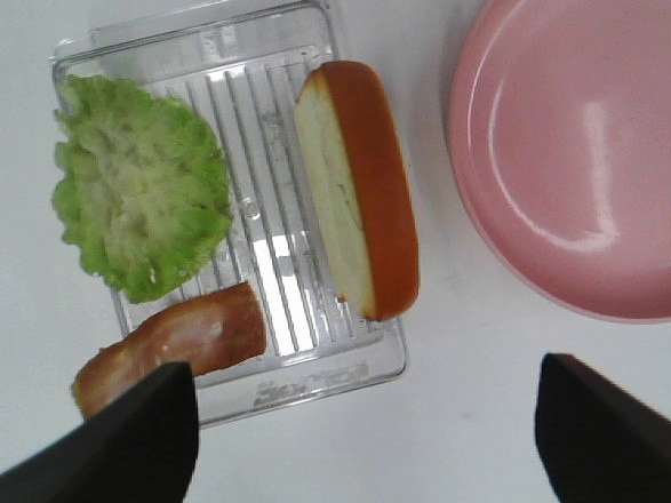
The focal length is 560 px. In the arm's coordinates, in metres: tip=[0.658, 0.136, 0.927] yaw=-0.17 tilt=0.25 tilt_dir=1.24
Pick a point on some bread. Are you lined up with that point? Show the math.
Bread: at (354, 189)
Where the gripper would land: (347, 295)
Gap right in the image ≈ 0.001 m
Gap up in the image ≈ 0.043 m
Image right, in the arm's axes = (cos(yaw), sin(yaw)) = (cos(-0.17), sin(-0.17)) = (0.986, -0.169)
Image up, in the arm's axes = (-sin(yaw), cos(yaw)) = (0.169, 0.986)
Move = gap right * image right + gap up * image up = 0.001 * (0.986, -0.169) + 0.043 * (0.169, 0.986) = (0.008, 0.042) m
Target = tip + move = (0.658, 0.136) + (0.008, 0.042) = (0.666, 0.178) m
Length of the move = sqrt(0.008^2 + 0.042^2) = 0.043 m
Lined up (within 0.02 m)? 0.043 >= 0.02, so no
